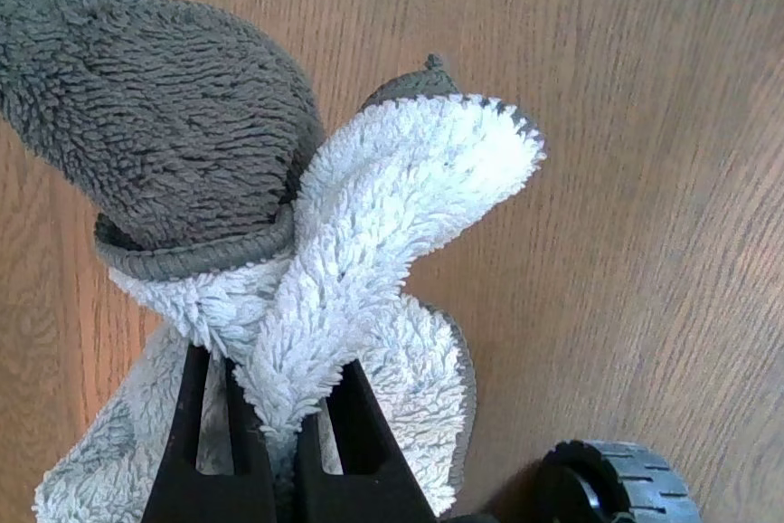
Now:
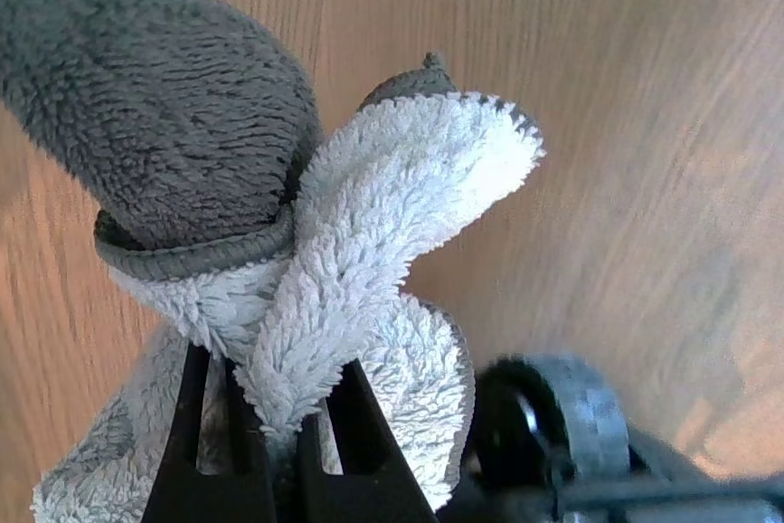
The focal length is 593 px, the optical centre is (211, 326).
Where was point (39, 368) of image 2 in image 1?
[104, 403]
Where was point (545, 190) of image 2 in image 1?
[597, 272]
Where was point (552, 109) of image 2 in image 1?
[599, 193]
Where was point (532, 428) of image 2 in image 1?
[594, 506]
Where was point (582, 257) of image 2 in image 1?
[639, 345]
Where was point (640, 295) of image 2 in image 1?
[704, 393]
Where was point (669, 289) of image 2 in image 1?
[735, 389]
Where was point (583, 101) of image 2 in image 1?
[629, 190]
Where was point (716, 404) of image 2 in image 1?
out of view
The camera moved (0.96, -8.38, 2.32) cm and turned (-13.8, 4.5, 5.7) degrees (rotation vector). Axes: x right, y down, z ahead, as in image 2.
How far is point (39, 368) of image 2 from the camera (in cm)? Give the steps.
Same point in image 1: (104, 403)
Lens distortion: small
Without the rotation = (104, 403) rotated by (13.8, -4.5, -5.7) degrees = (57, 272)
Parallax in y = 272 − 368 = -96 px
Pixels from centre = 272 − 326 = -54 px
Depth = (focal length × move down − pixels from centre × move ahead) / parallax = (593 × (-8.38) − (-54) × 2.32) / (-96) = (-4969.34 − (-125.28)) / (-96) = -4844.06 / (-96) = 50.5 cm
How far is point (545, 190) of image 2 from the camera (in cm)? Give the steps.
Same point in image 1: (597, 272)
Lens distortion: small
Without the rotation = (597, 272) rotated by (13.8, -4.5, -5.7) degrees = (540, 91)
Parallax in y = 91 − 190 = -99 px
Pixels from centre = 91 − 326 = -235 px
Depth = (focal length × move down − pixels from centre × move ahead) / parallax = (593 × (-8.38) − (-235) × 2.32) / (-99) = (-4969.34 − (-545.2)) / (-99) = -4424.14 / (-99) = 44.7 cm
